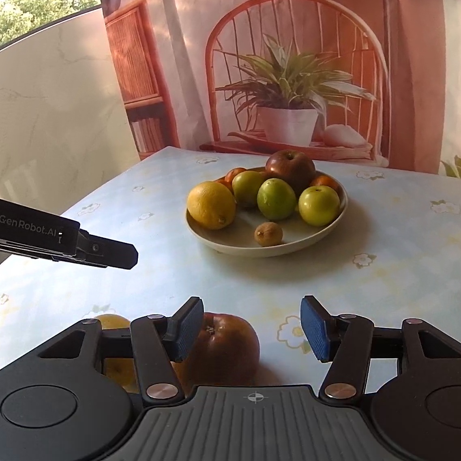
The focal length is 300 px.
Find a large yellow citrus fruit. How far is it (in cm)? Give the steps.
Pixel: (210, 201)
Endpoints: (191, 215), (232, 195)
Apparent span = √((232 − 191)² + (215 − 195)²) = 46 px
Actual span ≈ 5.2 cm
Distance = focal length × actual span ÷ apparent span = 300 × 5.2 ÷ 46 = 33.9 cm
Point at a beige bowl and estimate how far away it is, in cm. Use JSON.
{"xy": [240, 230], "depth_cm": 34.8}
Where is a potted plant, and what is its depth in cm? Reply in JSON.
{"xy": [289, 86], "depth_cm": 55.6}
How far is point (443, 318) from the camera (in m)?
0.207
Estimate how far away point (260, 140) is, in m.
0.670
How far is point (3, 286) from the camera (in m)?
0.328
